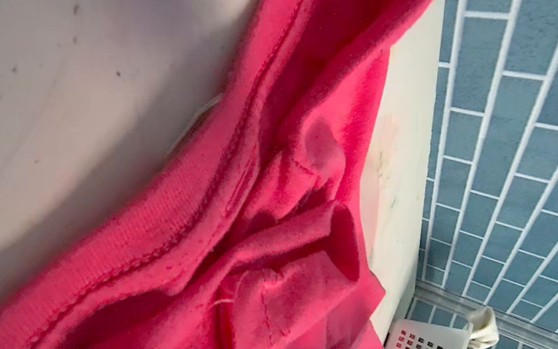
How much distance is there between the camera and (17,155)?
0.07m

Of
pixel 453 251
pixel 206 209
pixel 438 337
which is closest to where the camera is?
pixel 206 209

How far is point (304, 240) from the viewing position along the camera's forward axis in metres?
0.15

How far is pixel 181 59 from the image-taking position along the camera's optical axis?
10.8cm

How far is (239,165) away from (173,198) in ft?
0.08

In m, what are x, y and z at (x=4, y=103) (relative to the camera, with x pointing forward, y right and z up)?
(0.068, -0.051, 0.012)

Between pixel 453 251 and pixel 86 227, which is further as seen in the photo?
pixel 453 251

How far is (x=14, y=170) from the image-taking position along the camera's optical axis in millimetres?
73

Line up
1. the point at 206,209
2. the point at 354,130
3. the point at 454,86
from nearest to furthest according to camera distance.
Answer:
the point at 206,209, the point at 354,130, the point at 454,86

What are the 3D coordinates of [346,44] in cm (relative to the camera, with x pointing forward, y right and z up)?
(14.9, 2.2, 4.2)

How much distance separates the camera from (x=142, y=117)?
0.10 m

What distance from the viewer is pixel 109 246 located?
0.09 meters

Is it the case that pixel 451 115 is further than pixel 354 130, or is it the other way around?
pixel 451 115

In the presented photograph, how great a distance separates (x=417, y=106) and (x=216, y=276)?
0.35m

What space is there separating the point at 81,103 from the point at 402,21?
0.11 meters

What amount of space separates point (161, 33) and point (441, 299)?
39.94 inches

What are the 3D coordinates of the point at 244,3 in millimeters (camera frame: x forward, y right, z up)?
(126, -12, 49)

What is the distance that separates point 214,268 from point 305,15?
83mm

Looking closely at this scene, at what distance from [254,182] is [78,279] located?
0.06 meters

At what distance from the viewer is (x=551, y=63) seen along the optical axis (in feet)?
1.35

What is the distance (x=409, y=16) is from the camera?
143mm

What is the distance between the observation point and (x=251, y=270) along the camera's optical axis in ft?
0.42
